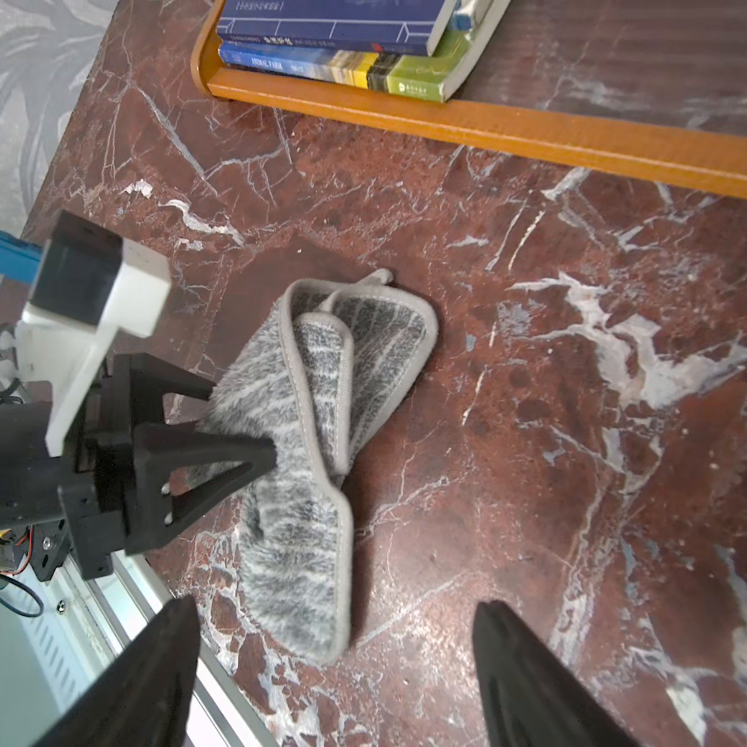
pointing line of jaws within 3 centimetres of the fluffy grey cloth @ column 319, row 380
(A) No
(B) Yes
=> (B)
